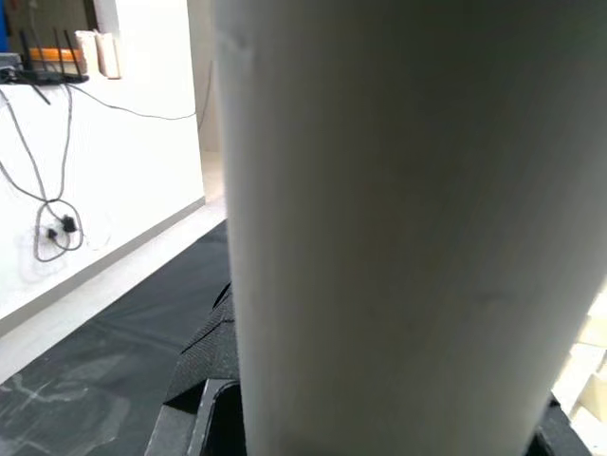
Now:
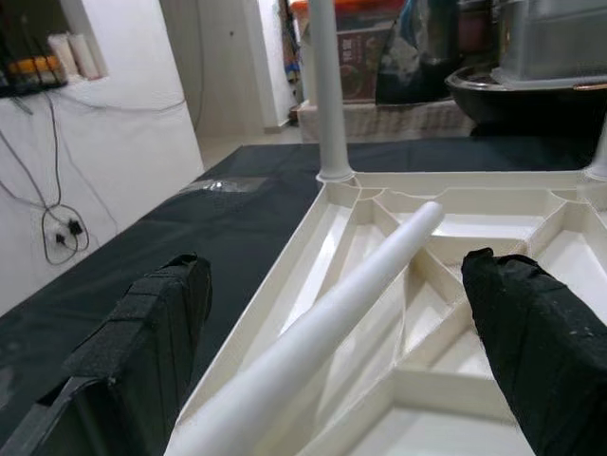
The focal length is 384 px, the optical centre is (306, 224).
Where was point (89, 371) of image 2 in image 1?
on the gripper
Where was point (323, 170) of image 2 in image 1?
hidden
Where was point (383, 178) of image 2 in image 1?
hidden
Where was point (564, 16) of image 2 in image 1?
out of view
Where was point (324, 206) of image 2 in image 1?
hidden
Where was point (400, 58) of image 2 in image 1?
hidden
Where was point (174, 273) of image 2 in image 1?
on the gripper
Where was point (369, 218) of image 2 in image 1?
hidden
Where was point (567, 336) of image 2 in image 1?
on the gripper
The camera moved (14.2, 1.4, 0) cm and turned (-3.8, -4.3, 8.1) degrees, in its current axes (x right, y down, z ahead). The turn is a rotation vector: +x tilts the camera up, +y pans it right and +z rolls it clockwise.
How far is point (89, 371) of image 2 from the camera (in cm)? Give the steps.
Same point in image 1: it moves with the camera, so can't triangulate
Depth ≈ 5.8 cm
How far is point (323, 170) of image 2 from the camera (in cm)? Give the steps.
Same point in image 1: hidden, so can't triangulate
Depth ≈ 52.4 cm
